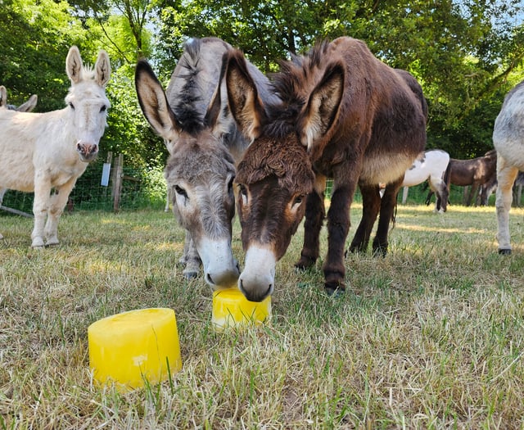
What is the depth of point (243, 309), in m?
1.816
